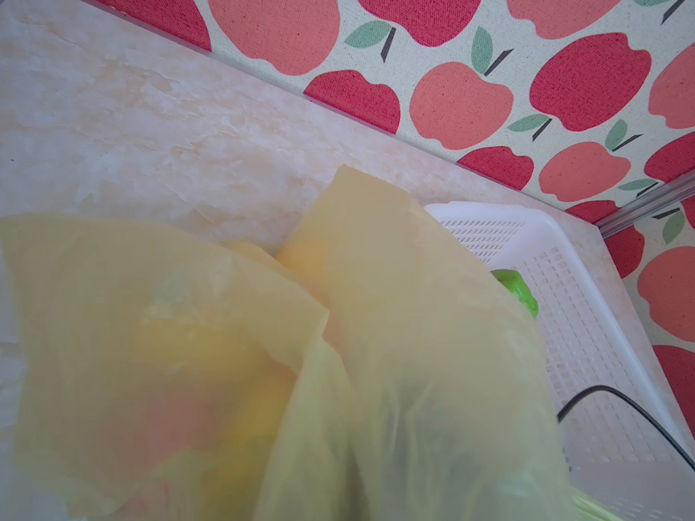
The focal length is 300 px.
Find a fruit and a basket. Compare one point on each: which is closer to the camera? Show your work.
Fruit: at (286, 32), depth ~ 45.3 cm
Basket: at (627, 469), depth ~ 36.9 cm
Comparison: 36.9 < 45.3
Closer: basket
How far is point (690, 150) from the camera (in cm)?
59.5
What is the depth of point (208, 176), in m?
0.358
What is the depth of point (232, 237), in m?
0.336
